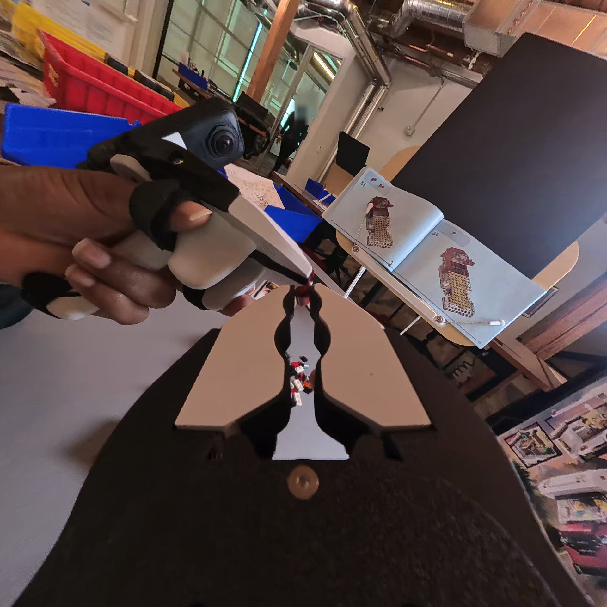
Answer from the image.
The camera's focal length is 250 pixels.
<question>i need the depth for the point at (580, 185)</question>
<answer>38.2cm</answer>
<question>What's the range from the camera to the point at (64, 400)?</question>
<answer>20.7cm</answer>
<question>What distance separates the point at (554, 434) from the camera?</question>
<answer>42.1cm</answer>
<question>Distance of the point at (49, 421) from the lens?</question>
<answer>19.3cm</answer>
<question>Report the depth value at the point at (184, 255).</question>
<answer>13.4cm</answer>
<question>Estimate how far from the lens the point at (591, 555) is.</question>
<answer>35.1cm</answer>
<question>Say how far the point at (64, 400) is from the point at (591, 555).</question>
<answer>66.5cm</answer>
